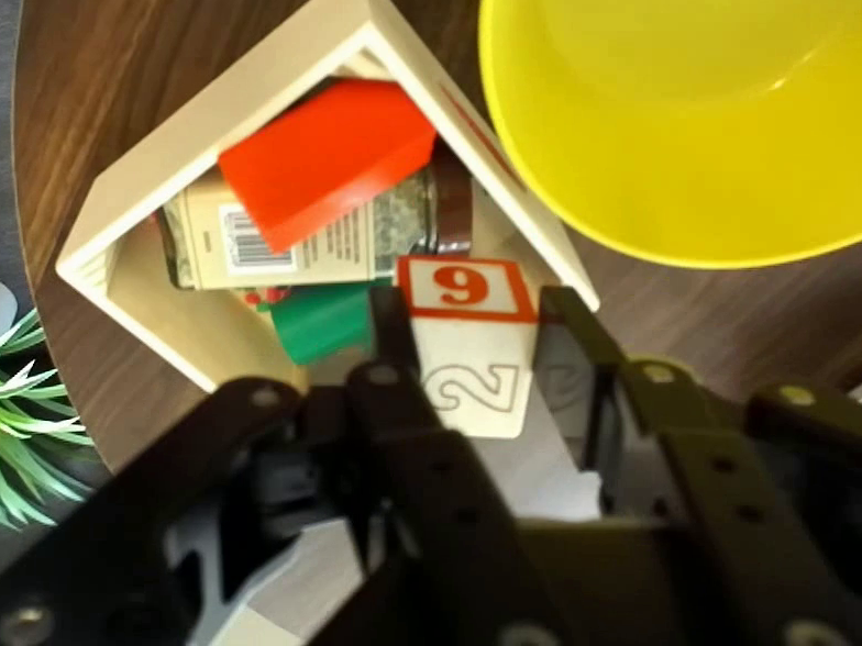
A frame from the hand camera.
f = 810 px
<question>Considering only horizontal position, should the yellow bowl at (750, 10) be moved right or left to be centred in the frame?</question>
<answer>left</answer>
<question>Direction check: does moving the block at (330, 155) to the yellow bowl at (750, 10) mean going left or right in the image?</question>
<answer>right</answer>
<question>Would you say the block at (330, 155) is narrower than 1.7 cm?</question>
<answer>no</answer>
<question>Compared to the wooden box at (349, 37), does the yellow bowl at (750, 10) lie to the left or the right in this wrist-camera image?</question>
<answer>right</answer>
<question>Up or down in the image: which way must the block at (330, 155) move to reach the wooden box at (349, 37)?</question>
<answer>up</answer>
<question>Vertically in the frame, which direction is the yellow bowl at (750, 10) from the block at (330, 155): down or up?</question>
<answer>up</answer>
